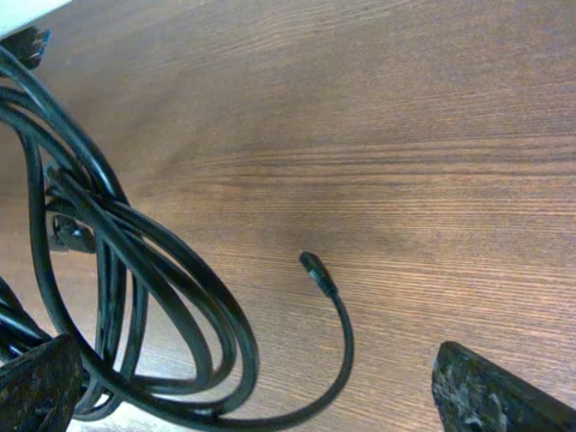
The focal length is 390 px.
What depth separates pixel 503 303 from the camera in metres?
0.258

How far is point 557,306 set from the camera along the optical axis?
0.245m

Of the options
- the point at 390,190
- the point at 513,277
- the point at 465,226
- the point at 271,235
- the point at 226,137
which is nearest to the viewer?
the point at 513,277

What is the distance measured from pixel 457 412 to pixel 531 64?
0.297 meters

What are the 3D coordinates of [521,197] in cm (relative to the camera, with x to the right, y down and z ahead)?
(15.7, -1.3, 27.2)

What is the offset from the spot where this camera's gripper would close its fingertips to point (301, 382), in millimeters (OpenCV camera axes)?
(17, 92, 204)

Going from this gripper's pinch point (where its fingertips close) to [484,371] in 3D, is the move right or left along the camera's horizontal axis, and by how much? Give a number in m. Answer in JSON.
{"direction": "right", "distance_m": 0.045}

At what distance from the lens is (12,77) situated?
0.433 feet

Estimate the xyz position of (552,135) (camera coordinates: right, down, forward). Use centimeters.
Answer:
(17.9, -5.5, 27.6)

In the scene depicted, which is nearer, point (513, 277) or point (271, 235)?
point (513, 277)

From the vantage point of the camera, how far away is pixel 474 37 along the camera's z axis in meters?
0.324

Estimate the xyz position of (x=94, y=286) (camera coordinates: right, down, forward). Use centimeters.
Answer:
(-22.7, 8.2, 43.9)

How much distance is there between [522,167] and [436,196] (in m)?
0.058

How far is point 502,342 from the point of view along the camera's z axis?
25.1 cm

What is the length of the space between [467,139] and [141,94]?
412mm

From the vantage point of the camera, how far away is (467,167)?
0.965 feet

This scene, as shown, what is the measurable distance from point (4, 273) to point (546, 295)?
642 millimetres

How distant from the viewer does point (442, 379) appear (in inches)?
3.68

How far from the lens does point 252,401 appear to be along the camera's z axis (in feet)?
1.018

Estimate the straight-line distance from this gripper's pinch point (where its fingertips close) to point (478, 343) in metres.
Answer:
0.212

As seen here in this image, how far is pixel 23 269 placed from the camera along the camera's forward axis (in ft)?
1.697

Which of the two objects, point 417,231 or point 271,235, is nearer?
point 417,231

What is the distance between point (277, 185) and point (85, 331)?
276mm

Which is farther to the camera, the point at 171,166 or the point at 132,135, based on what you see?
the point at 132,135

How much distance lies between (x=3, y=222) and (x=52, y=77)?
27.1cm

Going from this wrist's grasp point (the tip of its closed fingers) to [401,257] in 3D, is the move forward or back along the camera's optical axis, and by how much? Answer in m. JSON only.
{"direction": "forward", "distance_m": 0.200}

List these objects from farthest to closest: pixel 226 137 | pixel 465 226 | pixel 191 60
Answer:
pixel 191 60 → pixel 226 137 → pixel 465 226
